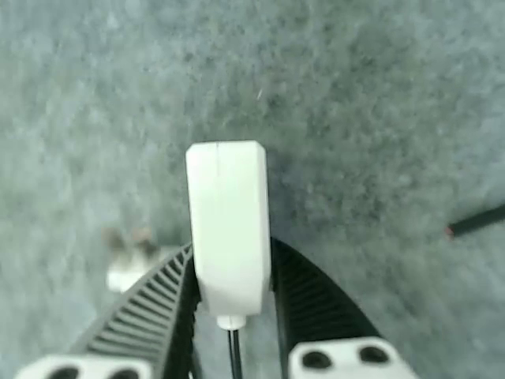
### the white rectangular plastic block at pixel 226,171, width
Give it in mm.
21

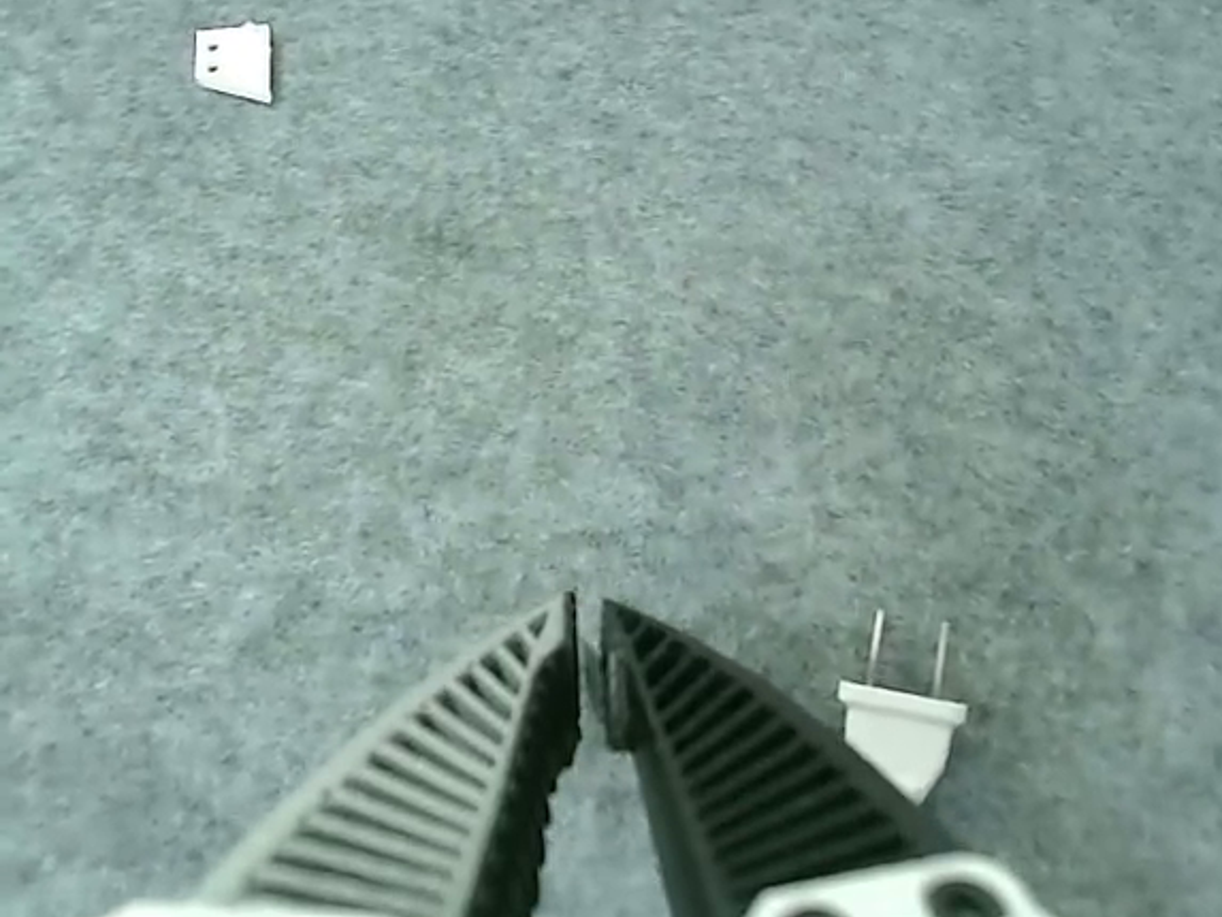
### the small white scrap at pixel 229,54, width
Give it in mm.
18

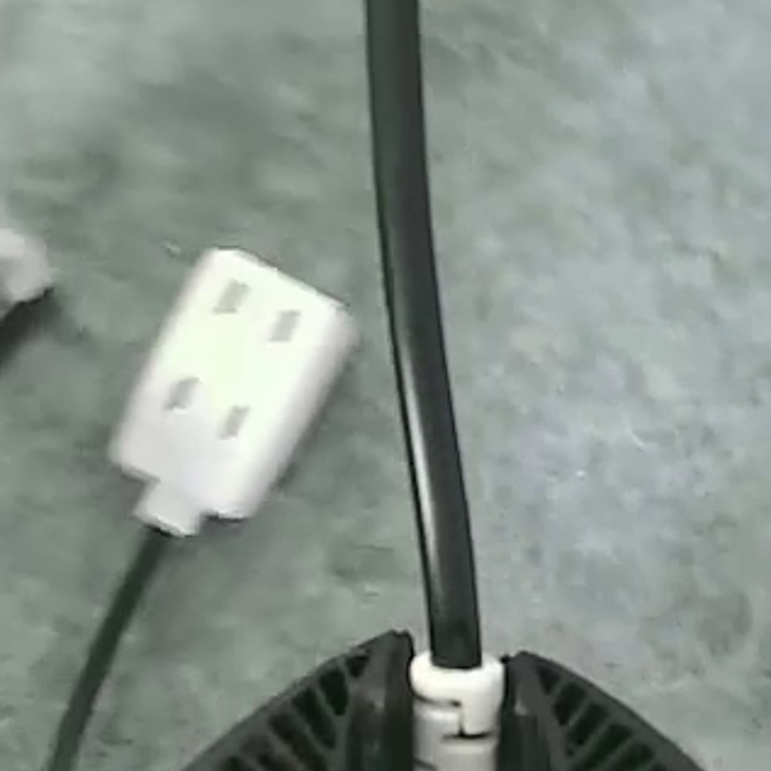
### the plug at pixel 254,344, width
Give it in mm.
36

